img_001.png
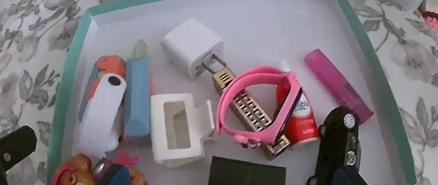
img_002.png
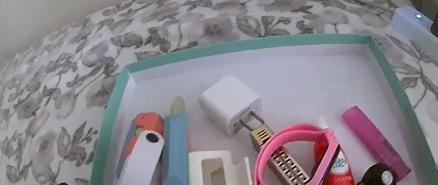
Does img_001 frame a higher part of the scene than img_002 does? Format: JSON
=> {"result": "no"}
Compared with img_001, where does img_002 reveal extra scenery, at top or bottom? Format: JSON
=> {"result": "top"}
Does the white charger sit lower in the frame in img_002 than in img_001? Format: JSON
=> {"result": "yes"}
